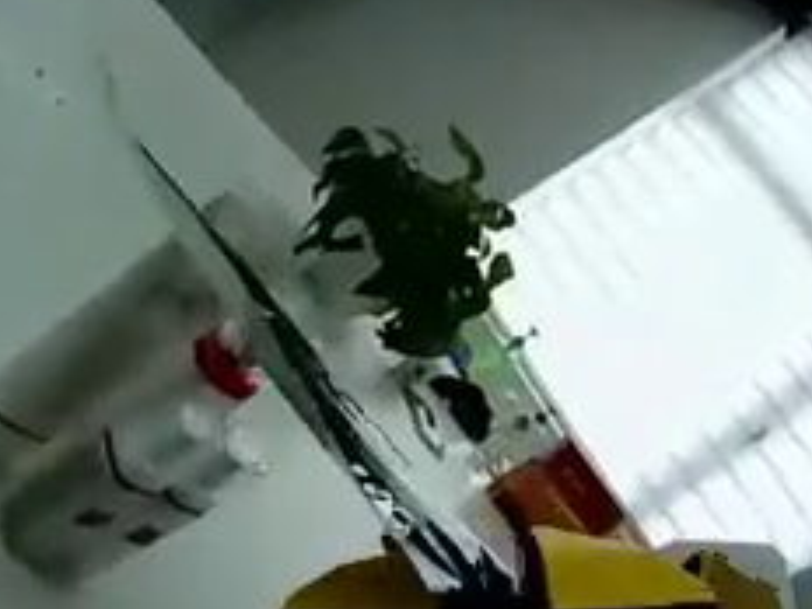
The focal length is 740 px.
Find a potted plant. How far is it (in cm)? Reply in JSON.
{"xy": [407, 236], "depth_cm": 106.1}
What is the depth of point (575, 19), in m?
3.04
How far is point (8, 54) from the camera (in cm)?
53.7
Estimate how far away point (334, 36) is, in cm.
316.4
